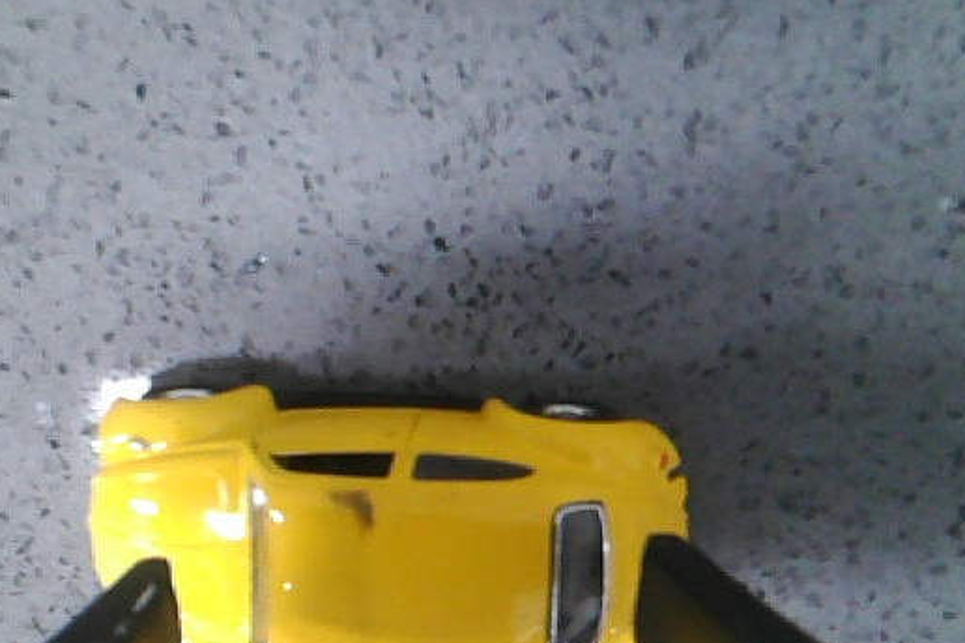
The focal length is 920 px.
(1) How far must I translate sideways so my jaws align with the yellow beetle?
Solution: 0.2 cm left
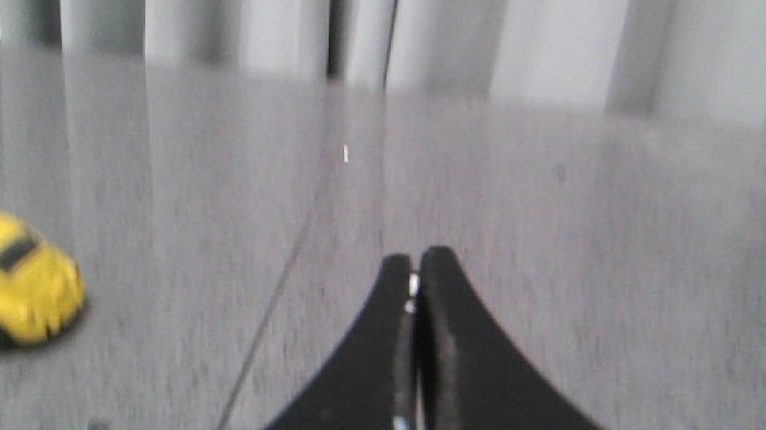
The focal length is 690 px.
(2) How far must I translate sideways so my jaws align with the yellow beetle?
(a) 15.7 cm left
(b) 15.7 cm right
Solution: (a)
